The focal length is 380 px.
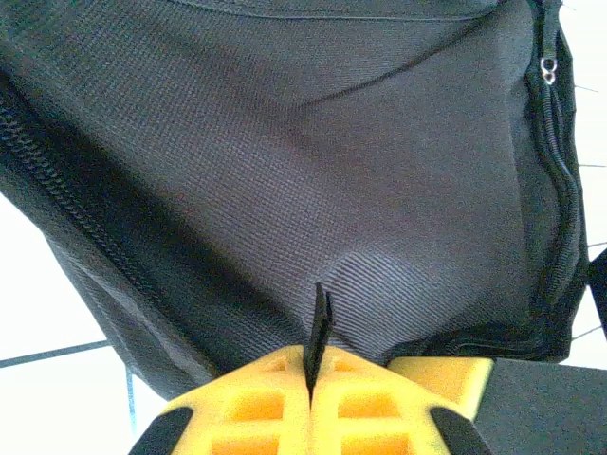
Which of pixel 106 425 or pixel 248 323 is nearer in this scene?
pixel 248 323

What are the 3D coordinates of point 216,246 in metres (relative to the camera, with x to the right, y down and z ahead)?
(-0.026, 0.005, 0.116)

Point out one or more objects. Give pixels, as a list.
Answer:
- backpack (313,171)

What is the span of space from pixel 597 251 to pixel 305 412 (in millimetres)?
549

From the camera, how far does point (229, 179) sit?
0.12 meters

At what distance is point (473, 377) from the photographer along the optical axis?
11.7 cm

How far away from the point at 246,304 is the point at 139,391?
0.379ft

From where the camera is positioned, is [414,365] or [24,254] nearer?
[414,365]

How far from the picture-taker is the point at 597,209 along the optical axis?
47.6 centimetres

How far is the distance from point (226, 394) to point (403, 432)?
3.2cm

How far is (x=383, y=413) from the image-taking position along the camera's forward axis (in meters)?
0.07

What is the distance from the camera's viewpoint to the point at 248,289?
119 millimetres

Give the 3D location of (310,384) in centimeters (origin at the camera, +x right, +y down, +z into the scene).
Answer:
(0.2, 3.0, 7.4)

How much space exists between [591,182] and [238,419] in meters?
0.56

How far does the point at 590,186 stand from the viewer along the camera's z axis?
0.47 meters

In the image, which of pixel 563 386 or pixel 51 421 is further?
pixel 51 421

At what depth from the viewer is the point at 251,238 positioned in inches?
4.78

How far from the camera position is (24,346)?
0.17m
